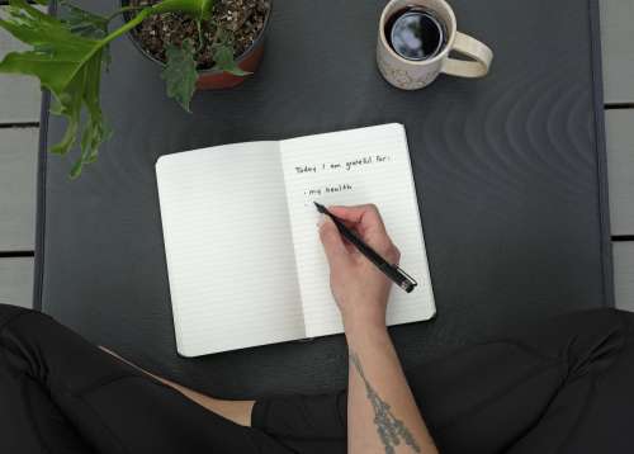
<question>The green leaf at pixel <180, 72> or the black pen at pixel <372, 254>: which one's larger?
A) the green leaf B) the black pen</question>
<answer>B</answer>
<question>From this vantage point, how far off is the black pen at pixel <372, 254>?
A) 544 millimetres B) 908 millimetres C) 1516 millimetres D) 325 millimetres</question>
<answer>B</answer>
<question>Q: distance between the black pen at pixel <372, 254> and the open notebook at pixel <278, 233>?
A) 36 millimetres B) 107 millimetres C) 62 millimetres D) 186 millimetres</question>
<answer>B</answer>
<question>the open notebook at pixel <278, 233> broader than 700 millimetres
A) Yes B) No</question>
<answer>B</answer>
